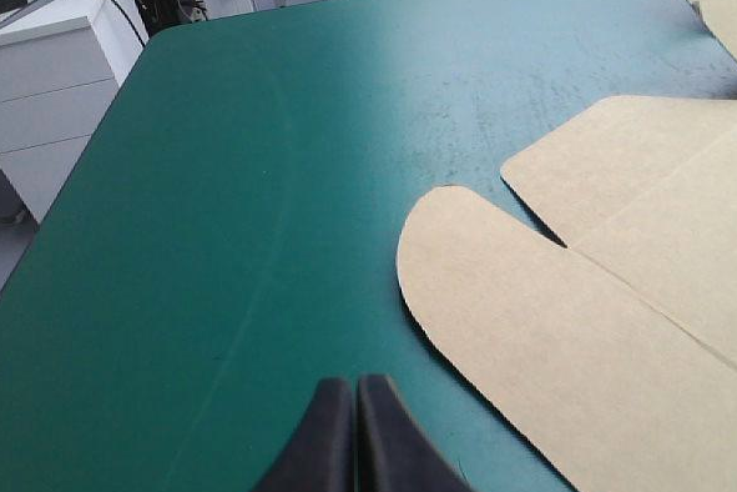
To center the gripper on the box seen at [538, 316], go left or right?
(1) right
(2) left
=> 1
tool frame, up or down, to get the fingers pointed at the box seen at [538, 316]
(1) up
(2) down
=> 2
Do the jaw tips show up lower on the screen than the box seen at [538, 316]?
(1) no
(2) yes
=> 2
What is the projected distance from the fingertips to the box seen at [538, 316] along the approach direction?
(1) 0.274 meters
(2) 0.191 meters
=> 2
